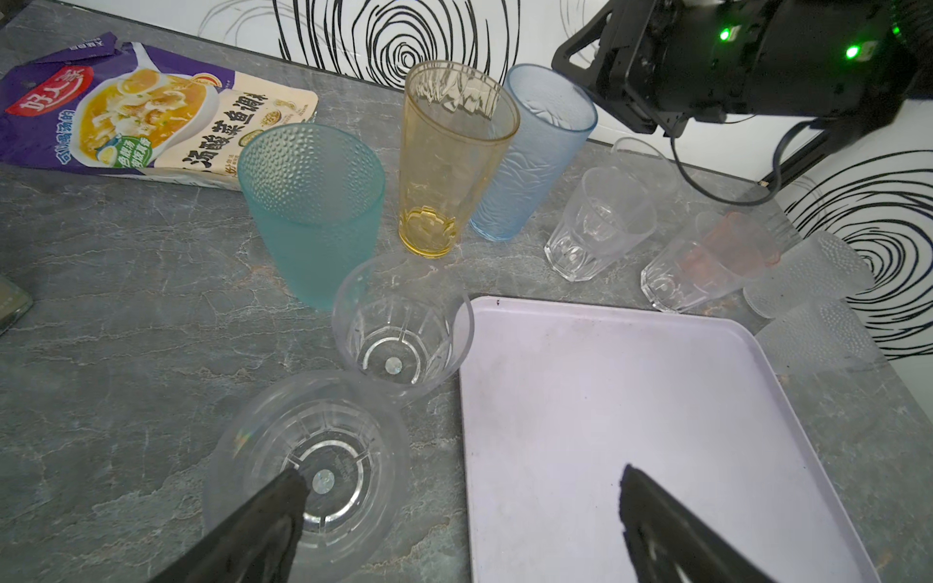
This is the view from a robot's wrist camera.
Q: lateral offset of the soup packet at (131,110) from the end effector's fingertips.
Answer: 28.9 centimetres to the left
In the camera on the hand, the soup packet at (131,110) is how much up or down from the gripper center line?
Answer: 9.4 centimetres up
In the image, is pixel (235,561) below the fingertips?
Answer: Yes
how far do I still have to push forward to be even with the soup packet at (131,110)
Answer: Roughly 26.0 centimetres
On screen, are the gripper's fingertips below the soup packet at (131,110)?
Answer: Yes
